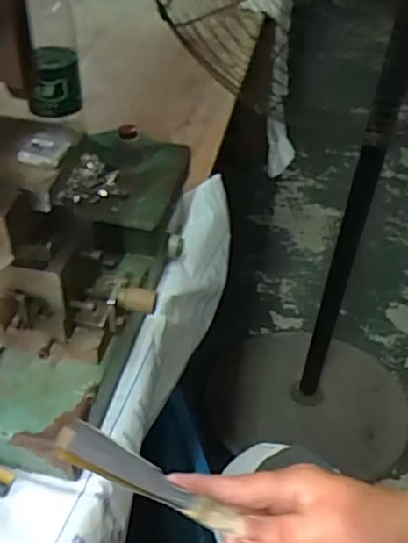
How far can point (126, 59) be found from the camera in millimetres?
1059

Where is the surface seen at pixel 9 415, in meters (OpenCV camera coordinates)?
(-0.132, 0.098, 0.389)

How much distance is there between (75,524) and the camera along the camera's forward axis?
1.214 ft

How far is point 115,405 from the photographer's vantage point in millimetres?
456

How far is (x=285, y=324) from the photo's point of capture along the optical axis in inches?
64.98

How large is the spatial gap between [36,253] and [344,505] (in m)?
0.246

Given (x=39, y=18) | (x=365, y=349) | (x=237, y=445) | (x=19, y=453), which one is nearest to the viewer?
(x=19, y=453)

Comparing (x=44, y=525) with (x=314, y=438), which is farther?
(x=314, y=438)

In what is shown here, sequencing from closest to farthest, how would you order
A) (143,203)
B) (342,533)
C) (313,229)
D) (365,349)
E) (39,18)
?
(342,533) → (143,203) → (39,18) → (365,349) → (313,229)

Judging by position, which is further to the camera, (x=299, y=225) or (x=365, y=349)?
(x=299, y=225)

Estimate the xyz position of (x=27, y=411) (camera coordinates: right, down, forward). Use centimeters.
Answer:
(-12.1, 9.6, 39.4)

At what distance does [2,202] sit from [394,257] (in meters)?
1.709

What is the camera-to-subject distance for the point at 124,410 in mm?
457

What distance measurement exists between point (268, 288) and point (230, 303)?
148 mm

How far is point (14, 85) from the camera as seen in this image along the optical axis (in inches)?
13.76

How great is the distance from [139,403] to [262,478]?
0.154 metres

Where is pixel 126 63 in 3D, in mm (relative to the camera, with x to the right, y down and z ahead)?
(-132, -340, 1052)

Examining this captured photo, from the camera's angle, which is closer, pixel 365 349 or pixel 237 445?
pixel 237 445

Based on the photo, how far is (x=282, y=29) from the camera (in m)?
1.456

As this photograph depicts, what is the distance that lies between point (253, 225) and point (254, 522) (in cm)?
170.8

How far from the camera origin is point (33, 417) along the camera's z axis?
0.391m

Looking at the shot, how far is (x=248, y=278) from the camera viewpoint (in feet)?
5.983
